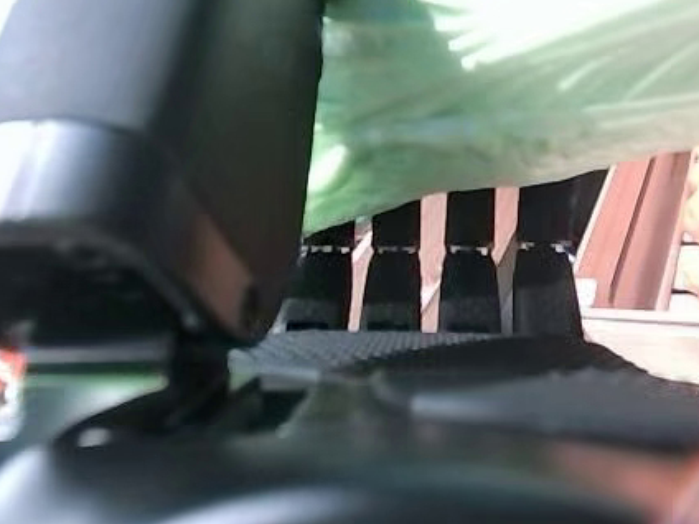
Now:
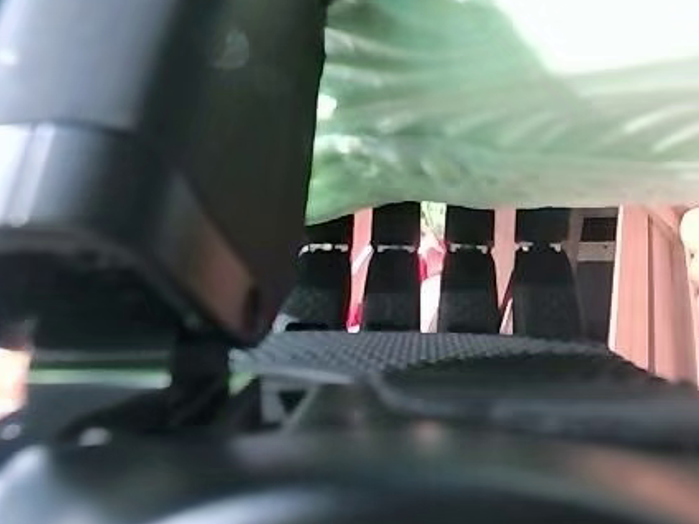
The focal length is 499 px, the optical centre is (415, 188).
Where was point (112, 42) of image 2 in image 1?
moved
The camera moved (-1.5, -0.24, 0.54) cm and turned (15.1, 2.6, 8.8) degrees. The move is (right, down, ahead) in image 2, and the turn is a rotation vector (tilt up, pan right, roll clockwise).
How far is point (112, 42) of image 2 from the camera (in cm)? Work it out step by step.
Match in image 1: it moved, so can't triangulate
Depth ≈ 4.7 cm
